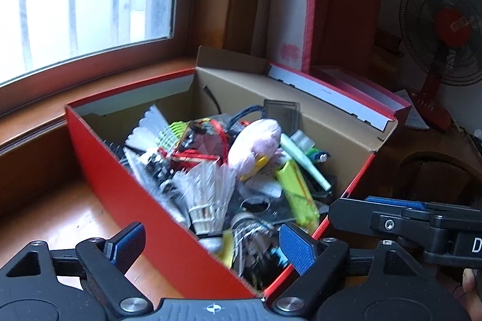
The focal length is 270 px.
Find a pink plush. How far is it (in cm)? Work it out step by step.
Location: (256, 144)
Edge pixels: (240, 133), (269, 158)
Span in pixels = √((269 - 240)² + (158 - 133)²) = 38 px
Actual span ≈ 3.9 cm
Distance from the camera = focal length · actual span / span in pixels = 270 · 3.9 / 38 = 27.7 cm
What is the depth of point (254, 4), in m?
0.529
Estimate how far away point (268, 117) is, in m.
0.349
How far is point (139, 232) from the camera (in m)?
0.127
